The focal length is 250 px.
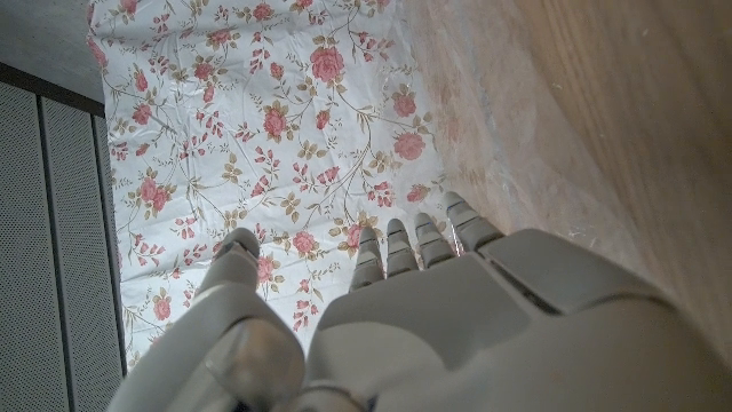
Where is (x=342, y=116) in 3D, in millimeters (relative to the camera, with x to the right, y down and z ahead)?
(-42, -211, 606)

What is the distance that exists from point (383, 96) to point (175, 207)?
58.2 centimetres

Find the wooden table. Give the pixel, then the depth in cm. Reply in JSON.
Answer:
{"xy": [595, 103], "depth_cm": 13.5}

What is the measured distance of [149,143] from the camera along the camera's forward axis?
695mm

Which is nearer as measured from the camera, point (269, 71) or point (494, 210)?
point (494, 210)

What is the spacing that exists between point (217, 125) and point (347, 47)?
37.2 centimetres

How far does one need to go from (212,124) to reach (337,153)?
0.34 metres

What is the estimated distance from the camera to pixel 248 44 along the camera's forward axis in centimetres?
66.0

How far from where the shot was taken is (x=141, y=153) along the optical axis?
2.285 feet

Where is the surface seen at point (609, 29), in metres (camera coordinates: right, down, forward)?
(0.116, -0.078, 0.119)

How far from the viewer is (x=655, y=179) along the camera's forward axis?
113 mm

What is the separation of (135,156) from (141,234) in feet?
0.66

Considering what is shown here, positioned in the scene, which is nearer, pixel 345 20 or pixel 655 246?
pixel 655 246

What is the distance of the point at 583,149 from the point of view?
0.14 metres

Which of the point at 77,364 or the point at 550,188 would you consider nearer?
the point at 550,188

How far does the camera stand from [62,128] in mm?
1206

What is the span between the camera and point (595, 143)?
0.462ft

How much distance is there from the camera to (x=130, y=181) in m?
0.69
